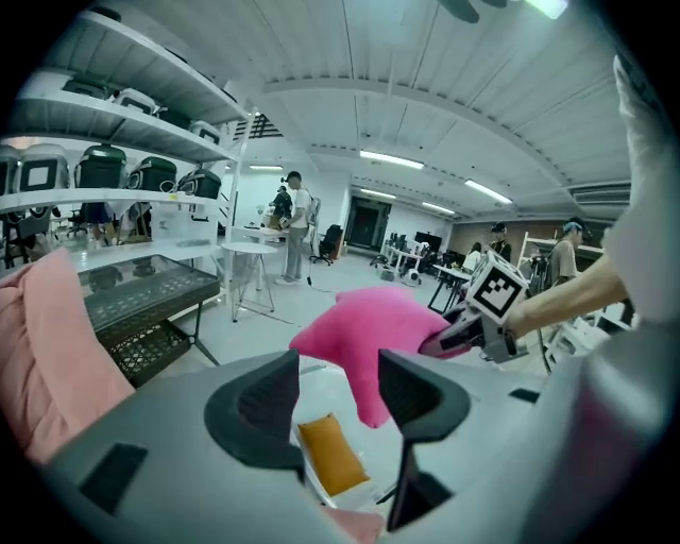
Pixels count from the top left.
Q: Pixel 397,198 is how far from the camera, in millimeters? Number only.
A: 4988
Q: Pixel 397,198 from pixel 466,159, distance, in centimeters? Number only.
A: 276.0
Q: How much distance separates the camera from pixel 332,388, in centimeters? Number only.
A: 74.0
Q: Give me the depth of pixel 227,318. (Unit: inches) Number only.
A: 51.8
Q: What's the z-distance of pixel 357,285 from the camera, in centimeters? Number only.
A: 311.4
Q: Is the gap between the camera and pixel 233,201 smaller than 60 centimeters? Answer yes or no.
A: No.
